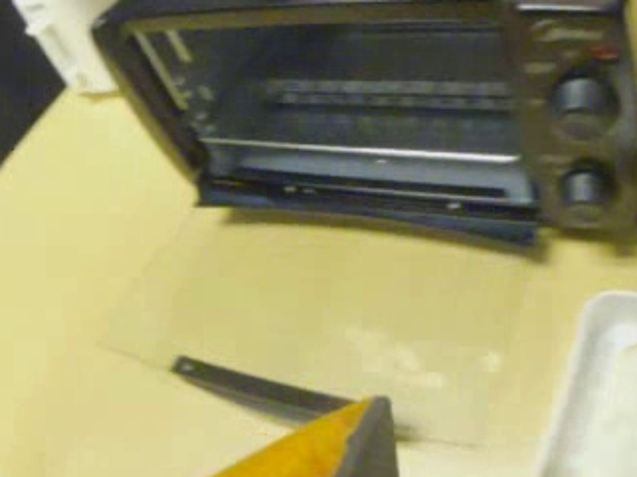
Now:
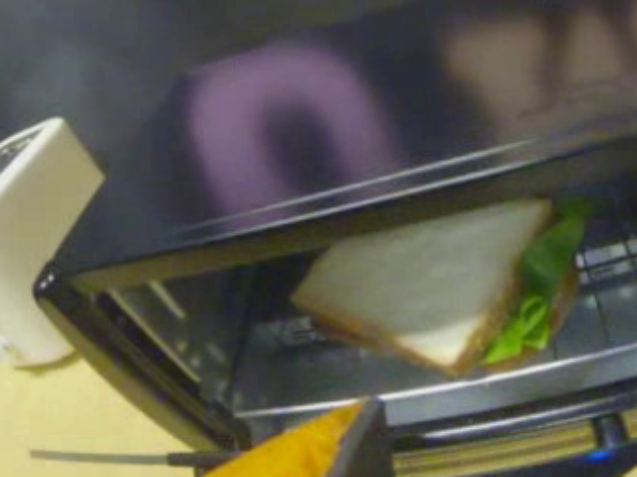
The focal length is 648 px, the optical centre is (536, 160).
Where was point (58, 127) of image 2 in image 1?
out of view
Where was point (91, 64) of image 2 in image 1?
out of view
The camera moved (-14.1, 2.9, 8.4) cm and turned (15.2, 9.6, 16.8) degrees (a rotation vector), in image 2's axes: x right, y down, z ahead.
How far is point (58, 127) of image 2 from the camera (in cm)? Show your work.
Same point in image 1: out of view, so can't triangulate
Estimated depth ≈ 49.7 cm
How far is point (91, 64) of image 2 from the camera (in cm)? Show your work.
Same point in image 1: out of view, so can't triangulate
Estimated depth ≈ 65.5 cm
